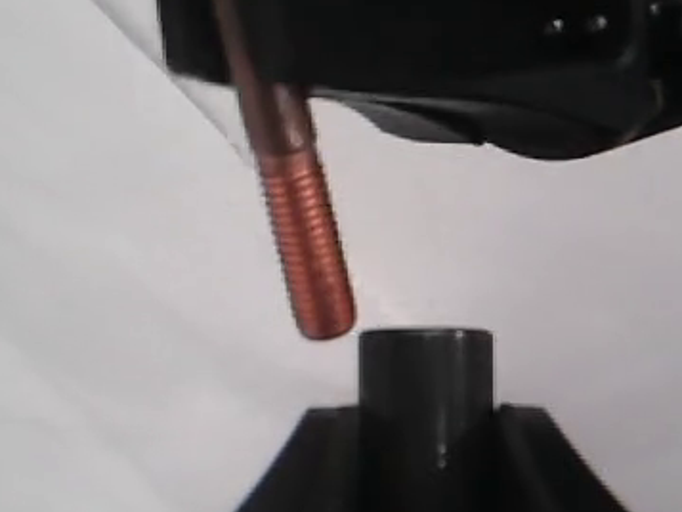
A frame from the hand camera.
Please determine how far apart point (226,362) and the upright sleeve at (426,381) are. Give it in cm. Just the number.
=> 51.9
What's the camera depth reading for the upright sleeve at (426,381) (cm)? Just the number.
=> 11.1
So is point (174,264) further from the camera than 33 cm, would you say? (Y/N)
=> Y
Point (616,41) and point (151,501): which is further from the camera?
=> point (151,501)
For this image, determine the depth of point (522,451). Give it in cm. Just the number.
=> 10.0
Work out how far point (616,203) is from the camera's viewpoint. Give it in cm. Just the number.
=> 74.8
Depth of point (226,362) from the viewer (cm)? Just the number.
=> 62.0
